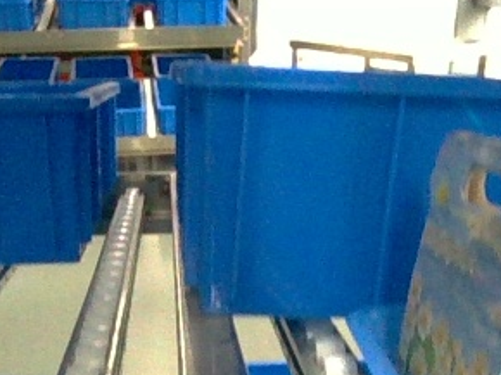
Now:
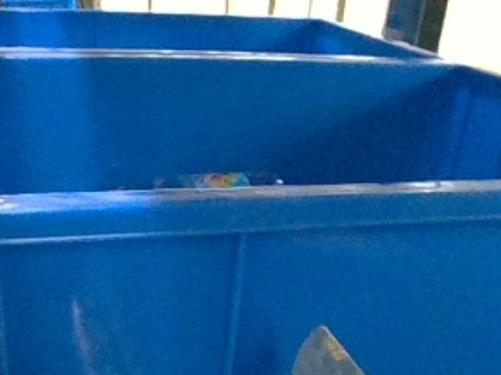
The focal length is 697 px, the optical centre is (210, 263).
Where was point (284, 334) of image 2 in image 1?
[427, 186]
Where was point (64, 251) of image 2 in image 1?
[288, 103]
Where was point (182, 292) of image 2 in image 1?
[359, 143]
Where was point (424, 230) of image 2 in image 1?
out of view
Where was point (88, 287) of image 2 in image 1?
[300, 131]
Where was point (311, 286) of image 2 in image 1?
hidden
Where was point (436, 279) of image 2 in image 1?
out of view
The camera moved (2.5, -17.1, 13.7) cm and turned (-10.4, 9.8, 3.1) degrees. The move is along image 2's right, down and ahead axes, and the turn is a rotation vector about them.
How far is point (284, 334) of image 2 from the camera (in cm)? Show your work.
In image 1: (427, 186)
Lens distortion: small
Corrected for the turn = (427, 186) rotated by (10.4, -9.8, -3.1) degrees = (299, 50)
Shift in y = 50 - 334 = -284 px
Pixels from centre = 50 - 263 = -213 px
Depth = (focal length × move down - pixels from centre × move ahead) / shift = (697 × (-17.1) - (-213) × 13.7) / (-284) = (-11918.7 - (-2918.1)) / (-284) = -9000.6 / (-284) = 31.7 cm
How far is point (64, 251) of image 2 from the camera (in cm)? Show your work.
In image 1: (288, 103)
Lens distortion: small
Corrected for the turn = (288, 103) rotated by (10.4, -9.8, -3.1) degrees = (156, -38)
Shift in y = -38 - 251 = -289 px
Pixels from centre = -38 - 263 = -301 px
Depth = (focal length × move down - pixels from centre × move ahead) / shift = (697 × (-17.1) - (-301) × 13.7) / (-289) = (-11918.7 - (-4123.7)) / (-289) = -7795 / (-289) = 27.0 cm
